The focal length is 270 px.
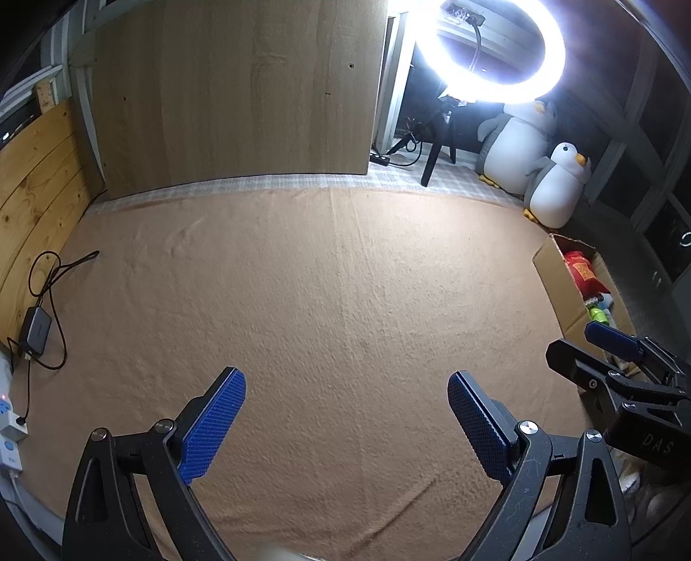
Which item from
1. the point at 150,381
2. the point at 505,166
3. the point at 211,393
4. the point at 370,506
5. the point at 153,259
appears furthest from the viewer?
the point at 505,166

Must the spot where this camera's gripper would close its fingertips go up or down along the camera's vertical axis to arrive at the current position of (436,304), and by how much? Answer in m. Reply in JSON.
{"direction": "up", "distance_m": 0.023}

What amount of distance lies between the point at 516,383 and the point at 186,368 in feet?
1.198

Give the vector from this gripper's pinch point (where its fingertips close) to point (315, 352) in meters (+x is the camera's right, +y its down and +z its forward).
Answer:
(-0.031, 0.023, 0.127)

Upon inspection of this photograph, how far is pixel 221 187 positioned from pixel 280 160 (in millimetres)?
115

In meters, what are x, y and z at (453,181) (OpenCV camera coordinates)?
(0.229, -0.243, 0.507)

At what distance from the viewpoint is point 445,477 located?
0.636 ft

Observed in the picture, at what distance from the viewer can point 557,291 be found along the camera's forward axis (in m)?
0.321

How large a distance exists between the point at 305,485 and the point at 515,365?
0.267 m

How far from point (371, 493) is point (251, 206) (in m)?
0.402

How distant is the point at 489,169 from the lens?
0.512m

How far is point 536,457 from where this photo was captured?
5.0 cm

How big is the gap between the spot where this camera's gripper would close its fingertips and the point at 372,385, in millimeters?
128

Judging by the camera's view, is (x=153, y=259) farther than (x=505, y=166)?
No

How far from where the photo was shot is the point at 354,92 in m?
0.350

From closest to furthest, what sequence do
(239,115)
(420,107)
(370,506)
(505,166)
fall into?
(370,506) < (239,115) < (420,107) < (505,166)

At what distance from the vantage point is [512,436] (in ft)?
0.203

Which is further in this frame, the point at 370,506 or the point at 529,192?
the point at 529,192

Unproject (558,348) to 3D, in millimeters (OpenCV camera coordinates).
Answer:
(122, 32, 115)

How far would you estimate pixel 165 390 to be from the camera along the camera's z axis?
20.9 centimetres

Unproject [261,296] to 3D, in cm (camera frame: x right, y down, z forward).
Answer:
(-9.6, 0.3, 28.7)

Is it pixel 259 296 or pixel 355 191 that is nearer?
pixel 259 296

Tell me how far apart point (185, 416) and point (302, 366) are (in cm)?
17.9

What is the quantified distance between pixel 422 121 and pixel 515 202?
28.4cm

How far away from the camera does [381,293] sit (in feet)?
1.011

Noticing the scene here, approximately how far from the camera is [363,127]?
0.396m

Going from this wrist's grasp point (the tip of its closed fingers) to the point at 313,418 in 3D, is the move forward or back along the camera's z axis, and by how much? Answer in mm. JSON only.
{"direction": "forward", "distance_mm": 89}
